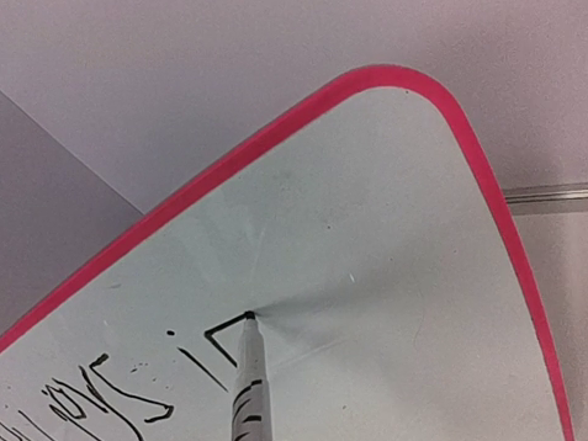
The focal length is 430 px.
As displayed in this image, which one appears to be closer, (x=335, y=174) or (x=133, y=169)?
(x=335, y=174)

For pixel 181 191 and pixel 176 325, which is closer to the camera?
pixel 181 191

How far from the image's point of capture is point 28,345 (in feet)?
0.516

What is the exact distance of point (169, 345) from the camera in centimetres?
15.4

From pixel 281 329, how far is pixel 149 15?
1.310 ft

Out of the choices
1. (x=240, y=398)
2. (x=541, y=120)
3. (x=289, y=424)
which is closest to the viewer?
(x=240, y=398)

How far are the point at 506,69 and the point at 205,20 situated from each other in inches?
11.33

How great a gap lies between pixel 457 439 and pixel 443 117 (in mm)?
159

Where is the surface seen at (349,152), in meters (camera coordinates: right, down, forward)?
(0.016, -0.019, 0.118)

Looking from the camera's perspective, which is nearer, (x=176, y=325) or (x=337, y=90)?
(x=337, y=90)

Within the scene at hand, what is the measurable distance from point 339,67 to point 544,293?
27.5 cm

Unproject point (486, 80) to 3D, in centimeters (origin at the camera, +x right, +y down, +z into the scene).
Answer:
(16.9, -12.3, 33.3)

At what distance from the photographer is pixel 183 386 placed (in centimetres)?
16.4

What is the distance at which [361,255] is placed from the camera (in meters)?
0.134

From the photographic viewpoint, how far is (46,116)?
0.661m

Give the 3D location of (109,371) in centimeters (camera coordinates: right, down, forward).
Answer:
(-7.9, 6.5, 16.2)

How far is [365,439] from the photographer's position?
0.592ft

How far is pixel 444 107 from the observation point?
0.111 m

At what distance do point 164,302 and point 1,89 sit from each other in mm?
747

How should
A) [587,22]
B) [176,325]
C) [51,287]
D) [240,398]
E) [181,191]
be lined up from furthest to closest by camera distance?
1. [51,287]
2. [587,22]
3. [176,325]
4. [181,191]
5. [240,398]

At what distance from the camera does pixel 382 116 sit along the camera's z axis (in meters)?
0.112

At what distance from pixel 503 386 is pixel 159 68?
0.478 meters

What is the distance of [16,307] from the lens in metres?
0.639
